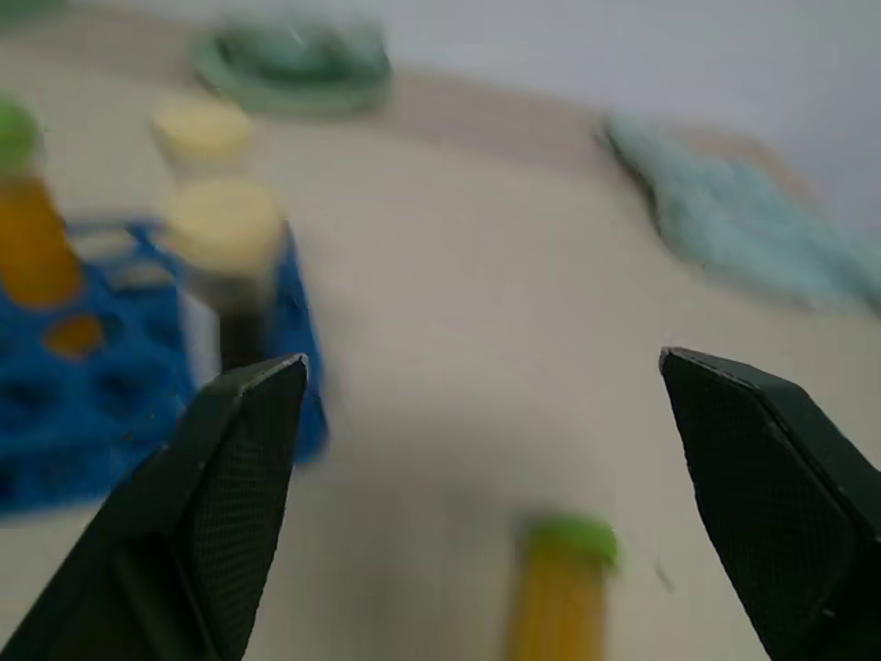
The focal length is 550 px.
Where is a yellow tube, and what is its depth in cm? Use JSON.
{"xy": [558, 618], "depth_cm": 18.6}
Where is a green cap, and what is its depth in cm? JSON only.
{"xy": [580, 536], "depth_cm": 20.3}
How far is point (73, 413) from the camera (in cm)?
18.3
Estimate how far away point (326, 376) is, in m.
0.249
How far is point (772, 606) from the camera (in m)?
0.069
